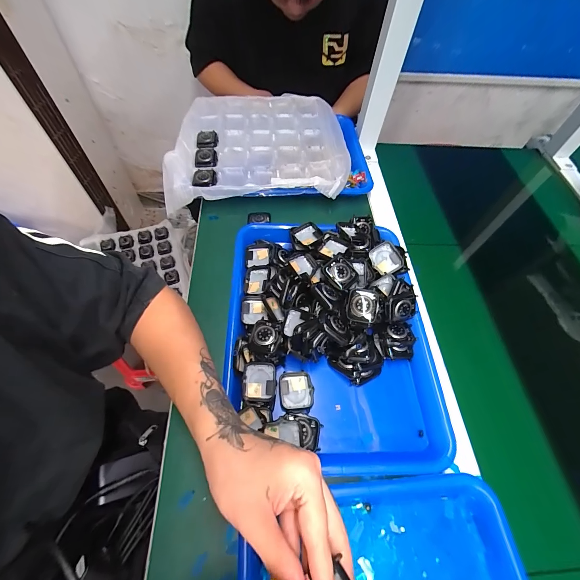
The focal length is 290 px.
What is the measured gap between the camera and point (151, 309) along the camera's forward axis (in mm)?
327

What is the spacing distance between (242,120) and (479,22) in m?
0.906

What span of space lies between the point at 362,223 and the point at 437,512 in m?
0.360

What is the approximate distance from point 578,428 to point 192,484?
1.030 m

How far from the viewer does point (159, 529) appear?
0.285 metres

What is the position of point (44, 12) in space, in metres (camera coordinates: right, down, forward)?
(-0.721, -0.815, 0.852)

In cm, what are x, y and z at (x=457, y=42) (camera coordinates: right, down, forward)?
(55.7, -82.4, 96.3)

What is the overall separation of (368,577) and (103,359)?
1.163 feet

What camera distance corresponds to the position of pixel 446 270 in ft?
2.856

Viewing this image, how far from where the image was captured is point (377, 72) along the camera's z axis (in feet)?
1.593

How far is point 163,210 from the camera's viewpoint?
1443 mm

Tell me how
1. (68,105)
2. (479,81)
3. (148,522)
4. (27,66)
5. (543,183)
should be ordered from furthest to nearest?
1. (479,81)
2. (68,105)
3. (27,66)
4. (543,183)
5. (148,522)

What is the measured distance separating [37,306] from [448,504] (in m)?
0.435

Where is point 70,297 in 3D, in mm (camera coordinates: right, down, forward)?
(-200, 7, 264)

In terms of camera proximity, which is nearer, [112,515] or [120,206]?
[112,515]

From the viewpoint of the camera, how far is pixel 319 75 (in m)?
0.923

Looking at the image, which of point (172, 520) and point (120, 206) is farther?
point (120, 206)

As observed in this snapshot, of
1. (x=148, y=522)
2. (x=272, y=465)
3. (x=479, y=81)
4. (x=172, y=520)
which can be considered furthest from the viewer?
(x=479, y=81)

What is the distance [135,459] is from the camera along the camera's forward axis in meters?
0.386

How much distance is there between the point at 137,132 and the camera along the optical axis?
1.216 metres

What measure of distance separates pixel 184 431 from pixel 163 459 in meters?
0.033

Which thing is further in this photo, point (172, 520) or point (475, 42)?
point (475, 42)

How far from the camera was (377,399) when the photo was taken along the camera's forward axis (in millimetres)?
352
